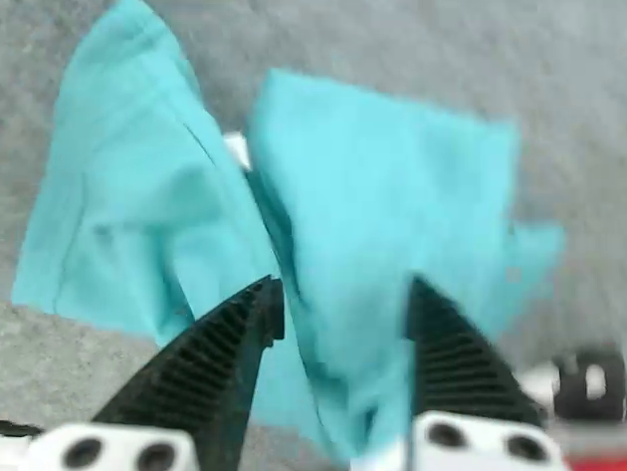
What's the range from the camera to point column 34, row 370? about 232 mm
Let me know the depth of point column 344, row 31. about 174 mm
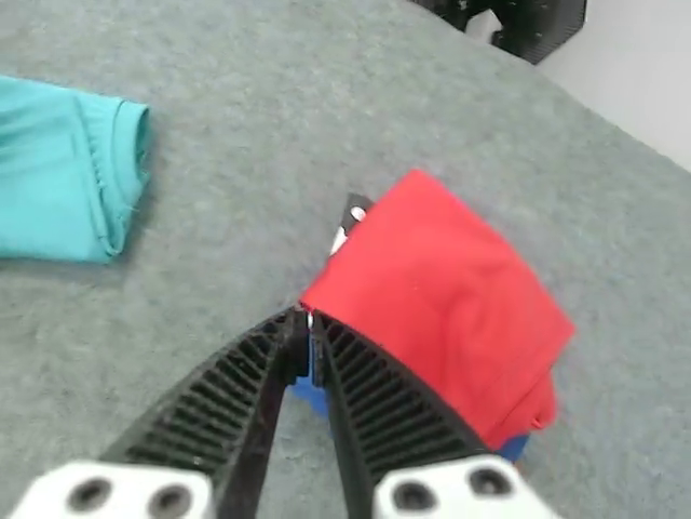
What's the range from the camera to the blue shirt at column 519, row 444? about 313 mm
Let me know the depth of point column 216, row 83. about 380 mm
